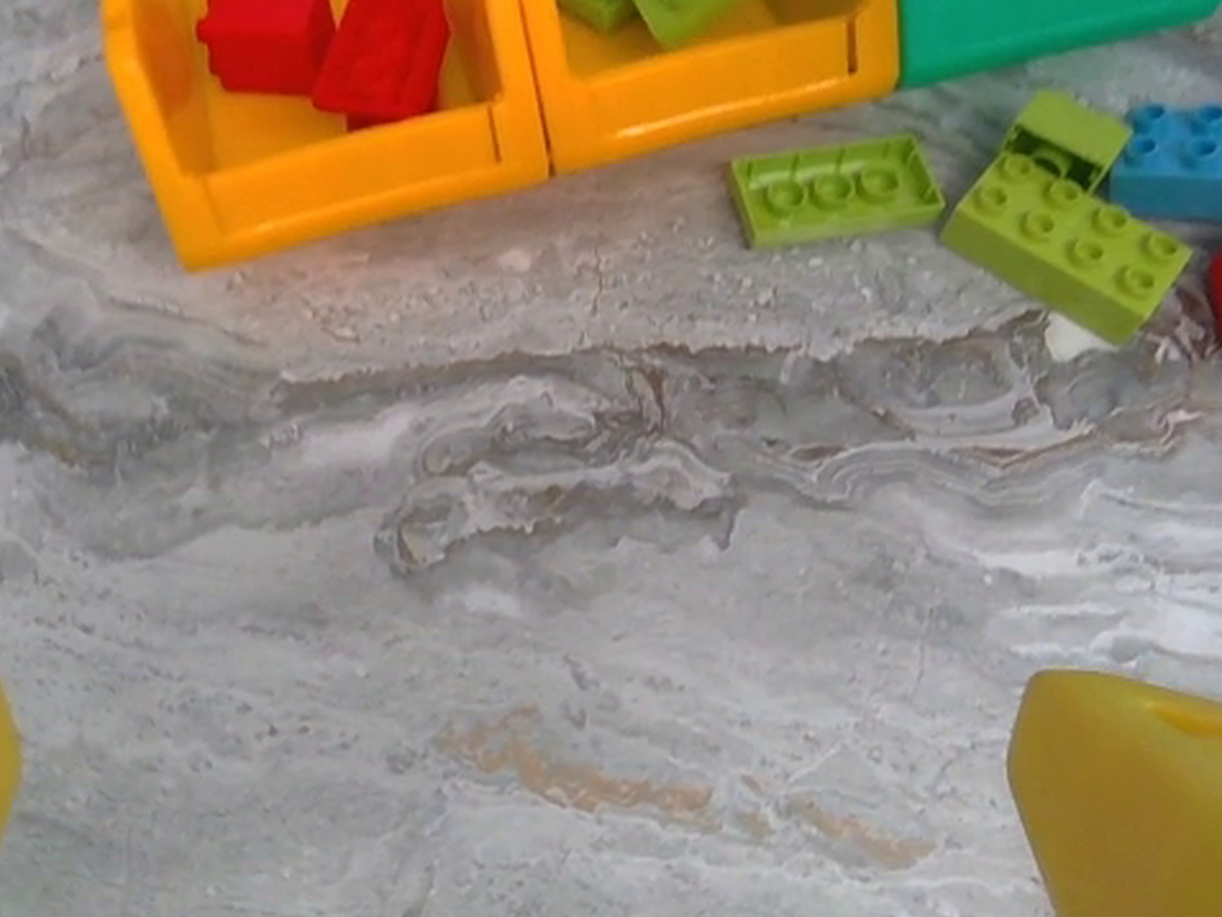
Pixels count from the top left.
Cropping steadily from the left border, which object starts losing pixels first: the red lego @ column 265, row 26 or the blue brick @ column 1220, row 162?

the red lego

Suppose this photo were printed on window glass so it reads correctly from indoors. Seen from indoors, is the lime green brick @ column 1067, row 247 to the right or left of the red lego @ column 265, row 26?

right

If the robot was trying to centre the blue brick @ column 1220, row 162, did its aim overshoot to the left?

yes

